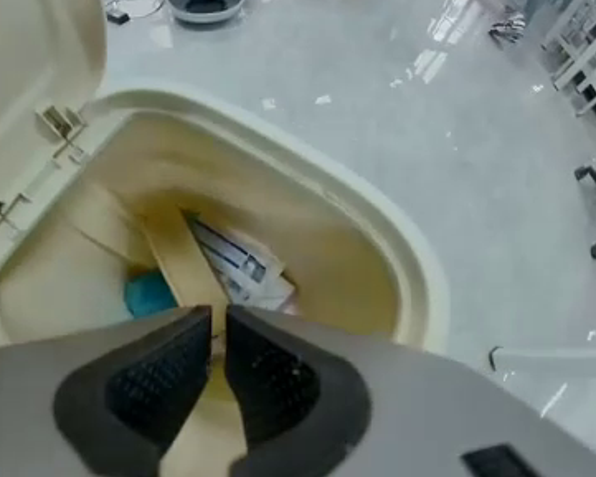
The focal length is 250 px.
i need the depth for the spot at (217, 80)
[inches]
about 23.5 in
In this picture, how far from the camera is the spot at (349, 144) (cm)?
about 64.4 cm
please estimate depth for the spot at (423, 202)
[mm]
about 660 mm
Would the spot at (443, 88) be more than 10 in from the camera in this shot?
yes
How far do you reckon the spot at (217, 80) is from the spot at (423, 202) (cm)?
about 66.5 cm
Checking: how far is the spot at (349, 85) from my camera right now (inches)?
about 27.6 in
